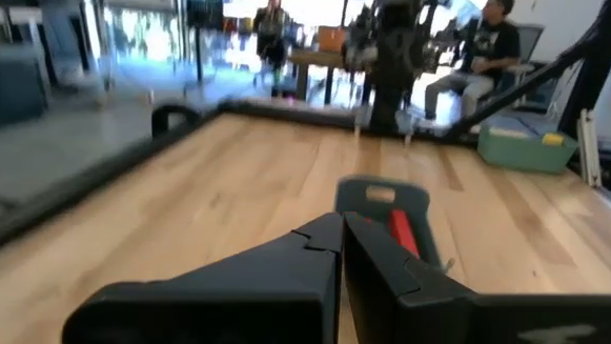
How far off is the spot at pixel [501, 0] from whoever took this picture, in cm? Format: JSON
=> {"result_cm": 290.7}
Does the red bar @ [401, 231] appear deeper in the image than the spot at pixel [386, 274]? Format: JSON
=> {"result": true}
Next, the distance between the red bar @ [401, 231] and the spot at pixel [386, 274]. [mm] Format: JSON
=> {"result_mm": 309}
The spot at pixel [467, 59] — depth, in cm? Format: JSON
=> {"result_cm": 292.9}
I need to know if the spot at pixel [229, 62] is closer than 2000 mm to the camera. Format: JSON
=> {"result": false}
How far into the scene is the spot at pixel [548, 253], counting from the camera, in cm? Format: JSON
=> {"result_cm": 39.6}
